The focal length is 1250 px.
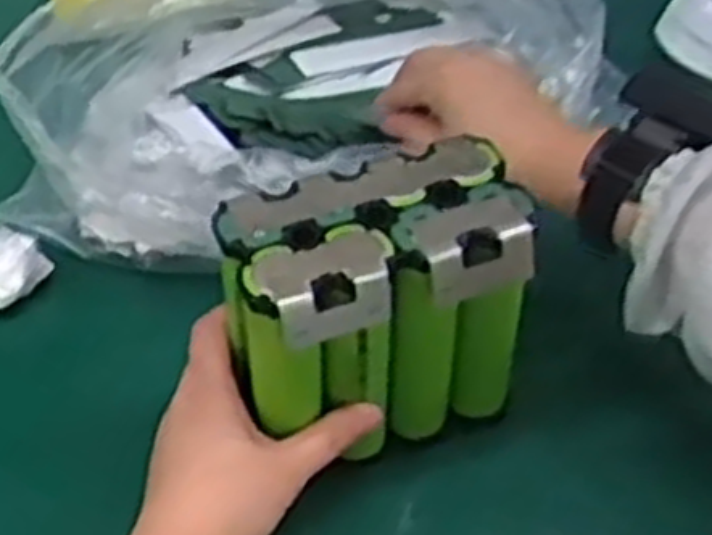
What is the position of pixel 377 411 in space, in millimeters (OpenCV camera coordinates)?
(10, 69, 595)

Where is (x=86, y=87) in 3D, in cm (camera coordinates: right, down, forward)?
(-15.8, -10.5, 72.6)

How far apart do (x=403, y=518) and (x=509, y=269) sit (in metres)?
0.140

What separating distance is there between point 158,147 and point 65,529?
214 millimetres

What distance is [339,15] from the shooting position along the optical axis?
2.821ft

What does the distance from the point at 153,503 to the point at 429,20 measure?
46.0 centimetres

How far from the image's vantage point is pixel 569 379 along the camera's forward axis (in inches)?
26.77

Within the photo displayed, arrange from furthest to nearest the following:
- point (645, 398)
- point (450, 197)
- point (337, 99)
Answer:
point (337, 99) > point (645, 398) > point (450, 197)

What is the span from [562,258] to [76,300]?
0.283m

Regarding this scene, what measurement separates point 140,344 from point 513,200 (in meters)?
0.235

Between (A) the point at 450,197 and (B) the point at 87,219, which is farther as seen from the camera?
(B) the point at 87,219

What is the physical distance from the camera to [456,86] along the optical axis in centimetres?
71.3

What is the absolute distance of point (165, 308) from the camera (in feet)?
2.291

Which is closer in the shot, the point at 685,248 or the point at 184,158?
the point at 685,248

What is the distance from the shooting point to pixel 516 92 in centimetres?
71.5

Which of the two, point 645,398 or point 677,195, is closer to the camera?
point 677,195

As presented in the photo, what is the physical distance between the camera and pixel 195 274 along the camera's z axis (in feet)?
2.312

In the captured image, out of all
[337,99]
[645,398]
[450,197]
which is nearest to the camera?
[450,197]

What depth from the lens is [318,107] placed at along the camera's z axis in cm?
77.6

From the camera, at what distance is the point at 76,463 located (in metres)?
0.638

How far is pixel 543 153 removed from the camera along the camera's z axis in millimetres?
676

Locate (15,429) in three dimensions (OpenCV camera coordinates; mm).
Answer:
(-179, 85, 652)

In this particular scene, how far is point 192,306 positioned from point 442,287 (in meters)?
0.188
